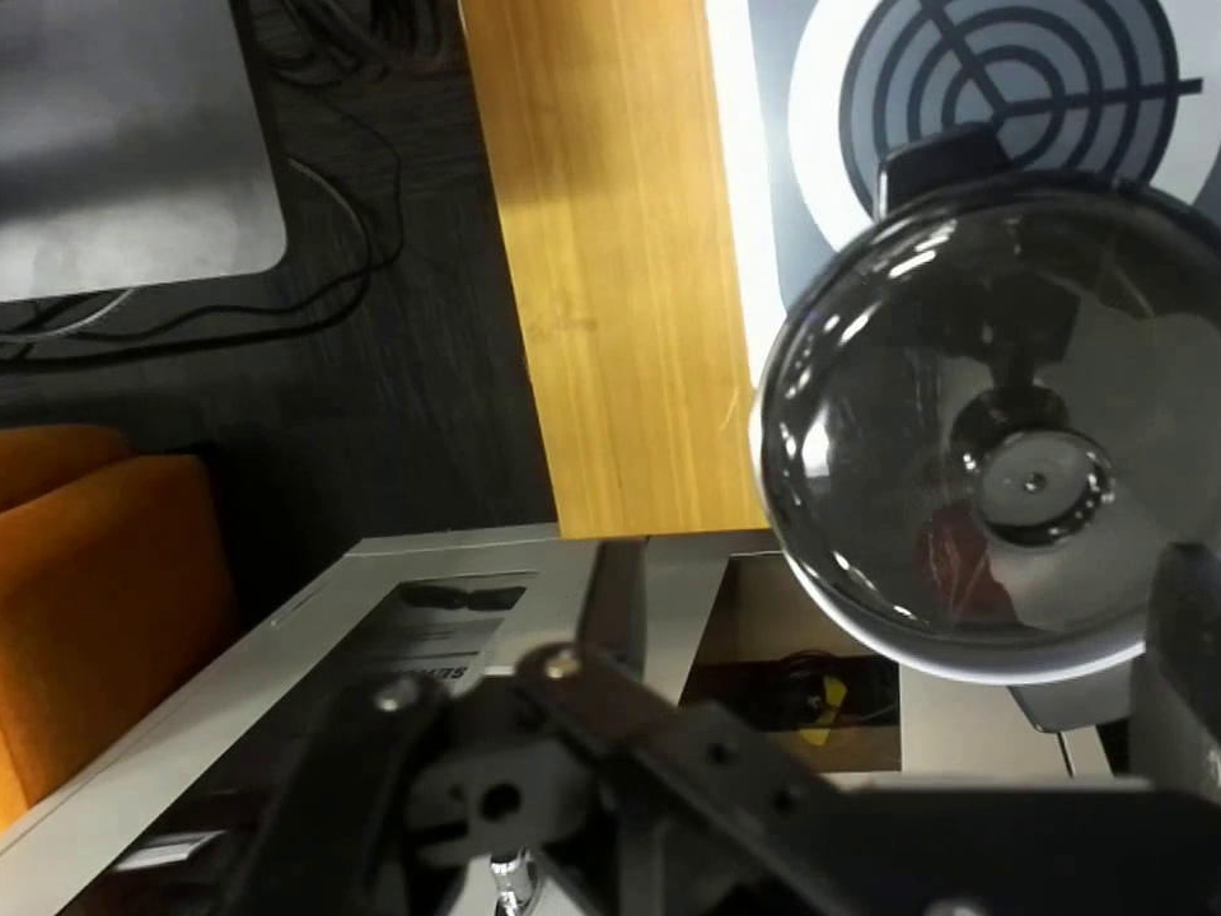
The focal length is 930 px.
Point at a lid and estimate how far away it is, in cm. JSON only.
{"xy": [1019, 417], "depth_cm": 19.3}
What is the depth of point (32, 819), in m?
0.791
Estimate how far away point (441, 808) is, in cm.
10.8
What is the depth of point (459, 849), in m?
0.111
